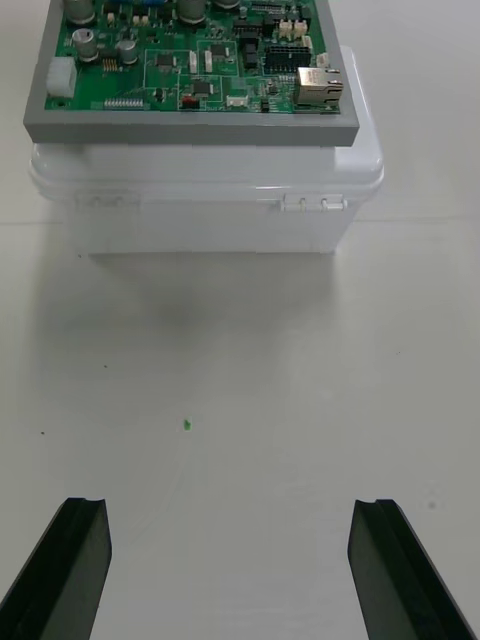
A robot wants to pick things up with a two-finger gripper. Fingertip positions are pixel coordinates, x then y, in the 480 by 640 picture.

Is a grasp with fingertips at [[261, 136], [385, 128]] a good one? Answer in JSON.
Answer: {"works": false, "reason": "misses"}

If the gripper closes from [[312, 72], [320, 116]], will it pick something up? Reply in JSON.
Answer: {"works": true}

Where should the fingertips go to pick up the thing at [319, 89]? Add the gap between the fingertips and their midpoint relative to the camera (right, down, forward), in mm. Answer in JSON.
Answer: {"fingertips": [[255, 94], [374, 95]], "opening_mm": 74, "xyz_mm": [49, -136, 234]}

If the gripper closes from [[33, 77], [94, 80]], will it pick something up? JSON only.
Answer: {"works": true}

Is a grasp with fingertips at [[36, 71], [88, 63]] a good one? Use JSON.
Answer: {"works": false, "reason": "blocked"}

